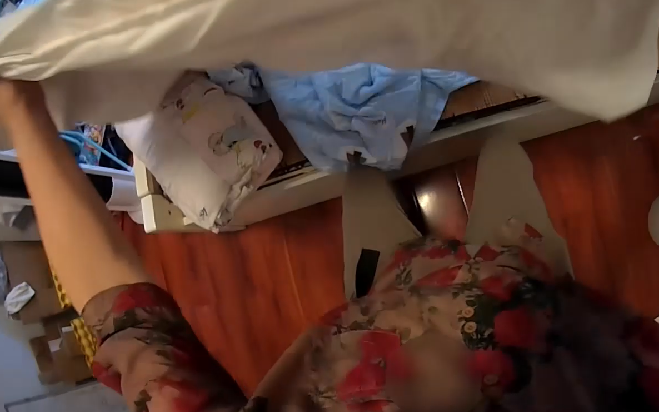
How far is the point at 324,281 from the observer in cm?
127.3

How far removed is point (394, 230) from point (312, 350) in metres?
0.341

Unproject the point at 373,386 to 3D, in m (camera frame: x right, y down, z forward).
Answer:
(0.033, 0.155, 0.262)

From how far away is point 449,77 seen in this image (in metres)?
0.655

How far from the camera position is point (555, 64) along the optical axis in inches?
17.31

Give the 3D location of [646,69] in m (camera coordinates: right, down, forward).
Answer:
(0.551, -0.248, 0.372)

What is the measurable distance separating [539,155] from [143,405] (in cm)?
116.9

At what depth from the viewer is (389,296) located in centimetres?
36.5

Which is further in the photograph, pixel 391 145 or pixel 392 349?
pixel 391 145

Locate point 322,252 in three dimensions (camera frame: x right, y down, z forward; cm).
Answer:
(-2.9, 18.1, 132.4)

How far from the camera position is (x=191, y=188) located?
660mm

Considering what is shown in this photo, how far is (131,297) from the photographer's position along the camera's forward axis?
251 millimetres

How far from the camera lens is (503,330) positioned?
264 mm

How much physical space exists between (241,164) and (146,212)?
15.49 inches

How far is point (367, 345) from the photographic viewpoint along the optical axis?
30.6cm

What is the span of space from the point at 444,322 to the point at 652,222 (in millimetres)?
1049

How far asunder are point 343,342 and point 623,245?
1.044 m

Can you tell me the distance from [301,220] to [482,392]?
3.630 ft

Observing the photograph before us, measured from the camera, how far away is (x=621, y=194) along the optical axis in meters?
0.803
